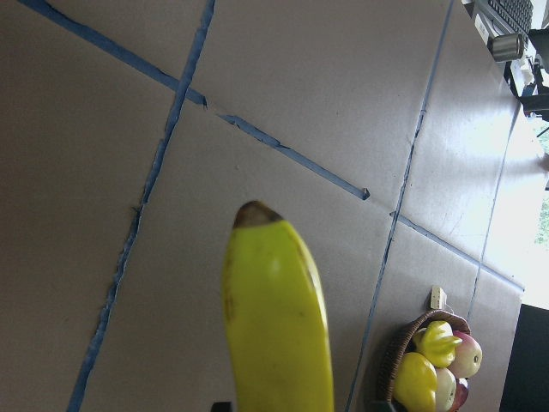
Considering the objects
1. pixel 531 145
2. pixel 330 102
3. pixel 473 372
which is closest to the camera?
pixel 330 102

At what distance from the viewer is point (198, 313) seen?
37.7 centimetres

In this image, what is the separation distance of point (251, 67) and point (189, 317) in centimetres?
24.6

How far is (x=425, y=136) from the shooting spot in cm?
64.8

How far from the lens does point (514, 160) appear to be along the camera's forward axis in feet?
3.188

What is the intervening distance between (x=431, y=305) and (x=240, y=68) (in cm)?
55.4

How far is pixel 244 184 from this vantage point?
15.68 inches

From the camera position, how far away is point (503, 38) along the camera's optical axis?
2.881 ft

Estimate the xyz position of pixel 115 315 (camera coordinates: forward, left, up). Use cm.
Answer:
(32.1, 12.8, -8.6)

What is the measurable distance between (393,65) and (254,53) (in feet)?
0.844

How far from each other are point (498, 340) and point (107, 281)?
1060 millimetres

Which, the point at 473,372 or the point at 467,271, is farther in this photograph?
the point at 467,271

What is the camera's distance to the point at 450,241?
0.758 m

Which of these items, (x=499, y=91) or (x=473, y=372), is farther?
(x=499, y=91)

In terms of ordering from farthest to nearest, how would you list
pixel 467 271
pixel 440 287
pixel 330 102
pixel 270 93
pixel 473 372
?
pixel 467 271 → pixel 440 287 → pixel 473 372 → pixel 330 102 → pixel 270 93

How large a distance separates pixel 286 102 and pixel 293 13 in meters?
0.093

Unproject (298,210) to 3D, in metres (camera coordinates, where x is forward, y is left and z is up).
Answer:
(0.457, -0.026, -0.003)

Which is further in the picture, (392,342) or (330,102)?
(392,342)

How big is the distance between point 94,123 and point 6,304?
0.139 m

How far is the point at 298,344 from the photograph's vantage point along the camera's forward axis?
5.79 inches

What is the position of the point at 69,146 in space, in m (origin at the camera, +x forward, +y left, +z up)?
(0.285, 0.147, 0.044)

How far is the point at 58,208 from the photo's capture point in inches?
11.19

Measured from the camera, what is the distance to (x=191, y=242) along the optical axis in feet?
1.192
